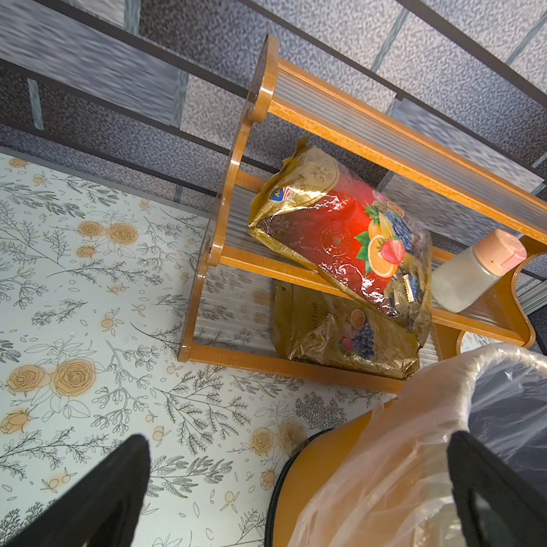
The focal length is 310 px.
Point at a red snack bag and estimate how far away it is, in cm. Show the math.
Location: (322, 219)
Edges: (268, 181), (429, 284)
Size in the image = √((429 − 268)² + (284 − 181)²) = 191 px
Actual size ≈ 22.1 cm
Distance from the camera = focal length × actual size / size in the image = 310 × 22.1 / 191 = 35.9 cm
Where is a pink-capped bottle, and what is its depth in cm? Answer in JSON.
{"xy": [465, 276], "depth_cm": 40.9}
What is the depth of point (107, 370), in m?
0.350
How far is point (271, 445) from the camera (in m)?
0.384
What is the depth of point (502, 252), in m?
0.371
